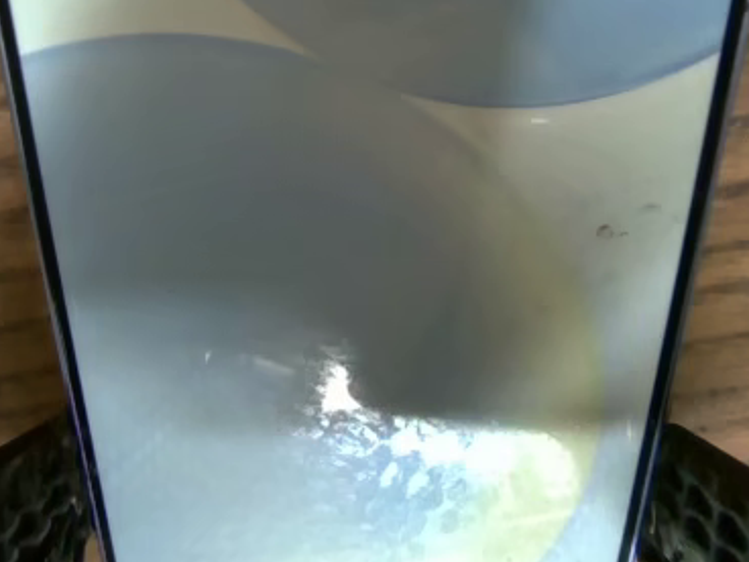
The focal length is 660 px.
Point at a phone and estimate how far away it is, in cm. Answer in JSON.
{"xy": [371, 66], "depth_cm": 6.7}
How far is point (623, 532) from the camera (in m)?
0.091
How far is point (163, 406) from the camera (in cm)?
8.3
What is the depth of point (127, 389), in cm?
8.2
